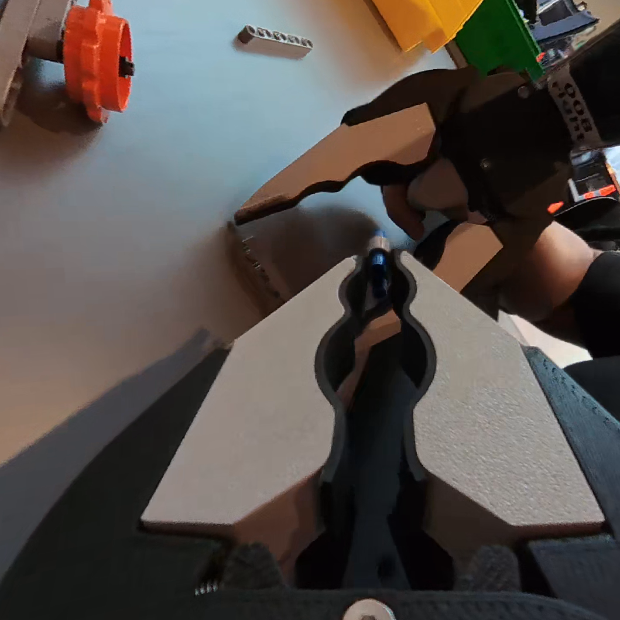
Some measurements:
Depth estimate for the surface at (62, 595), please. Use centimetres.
approximately 6.3 centimetres
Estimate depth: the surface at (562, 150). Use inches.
approximately 8.8 inches
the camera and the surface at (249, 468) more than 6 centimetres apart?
yes
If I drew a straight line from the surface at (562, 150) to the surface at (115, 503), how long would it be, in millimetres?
approximately 244 millimetres
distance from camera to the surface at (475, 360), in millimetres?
approximately 88 millimetres
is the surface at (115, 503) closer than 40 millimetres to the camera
no
